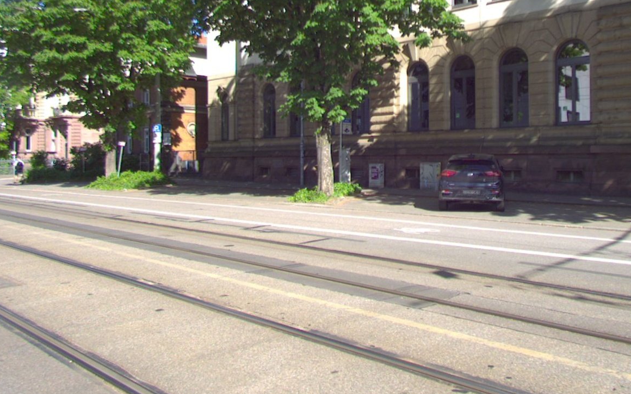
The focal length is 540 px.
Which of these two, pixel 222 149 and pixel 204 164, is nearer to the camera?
pixel 222 149

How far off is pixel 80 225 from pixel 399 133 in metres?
14.0

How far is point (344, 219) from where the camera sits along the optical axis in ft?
43.7

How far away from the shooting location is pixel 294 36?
67.2ft

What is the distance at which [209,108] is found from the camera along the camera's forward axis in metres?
35.0

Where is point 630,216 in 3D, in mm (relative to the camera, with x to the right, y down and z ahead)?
(7729, 482, 12653)

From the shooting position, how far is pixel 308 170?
2727 centimetres

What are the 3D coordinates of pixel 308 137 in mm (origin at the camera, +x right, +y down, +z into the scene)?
(-307, -2891, 27371)

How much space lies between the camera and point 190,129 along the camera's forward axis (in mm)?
41099

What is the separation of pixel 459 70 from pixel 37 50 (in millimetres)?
20027

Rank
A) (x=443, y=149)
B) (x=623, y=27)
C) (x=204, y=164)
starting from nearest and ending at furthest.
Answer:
(x=623, y=27) → (x=443, y=149) → (x=204, y=164)

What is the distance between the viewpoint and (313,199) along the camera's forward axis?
18.2 meters

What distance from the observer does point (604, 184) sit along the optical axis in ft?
55.0

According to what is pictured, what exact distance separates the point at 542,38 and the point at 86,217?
50.8 feet

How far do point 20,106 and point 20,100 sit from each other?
0.85 meters

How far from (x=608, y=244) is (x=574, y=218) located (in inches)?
142

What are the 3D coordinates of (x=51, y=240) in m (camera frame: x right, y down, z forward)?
(-4.66, 0.73, 10.42)

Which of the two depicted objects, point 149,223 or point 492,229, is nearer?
point 492,229

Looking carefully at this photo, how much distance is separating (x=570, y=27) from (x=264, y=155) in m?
17.0

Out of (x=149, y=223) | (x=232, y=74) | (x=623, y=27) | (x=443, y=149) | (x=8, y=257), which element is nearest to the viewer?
(x=8, y=257)

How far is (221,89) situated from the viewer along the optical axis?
33.9 m

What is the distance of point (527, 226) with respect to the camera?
37.3 ft

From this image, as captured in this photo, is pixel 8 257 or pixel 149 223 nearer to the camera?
pixel 8 257
